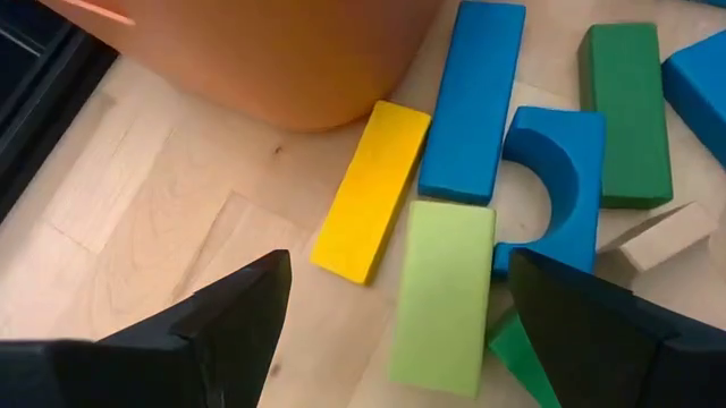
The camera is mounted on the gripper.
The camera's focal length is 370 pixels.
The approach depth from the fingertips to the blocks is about 0.047m.
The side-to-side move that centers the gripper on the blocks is 0.009m left.
